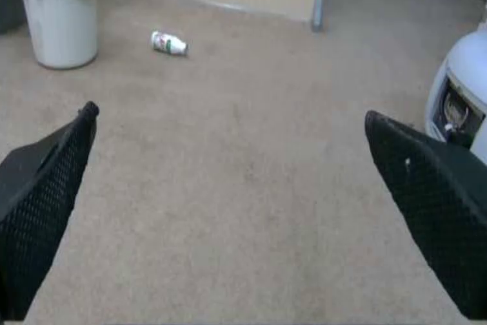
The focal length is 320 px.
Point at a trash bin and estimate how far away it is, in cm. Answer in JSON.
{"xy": [60, 8], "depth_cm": 92.8}
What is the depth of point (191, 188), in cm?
66.4
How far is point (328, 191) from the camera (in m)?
0.69
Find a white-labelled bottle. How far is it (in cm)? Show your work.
Position in the image: (168, 42)
Endpoints: (150, 39), (187, 49)
Size in the image = sqrt((187 - 150)**2 + (49 - 39)**2) = 38 px
True size ~ 14.4 cm
Depth = focal length * true size / size in the image = 320 * 14.4 / 38 = 121.3 cm
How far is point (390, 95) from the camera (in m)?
1.07
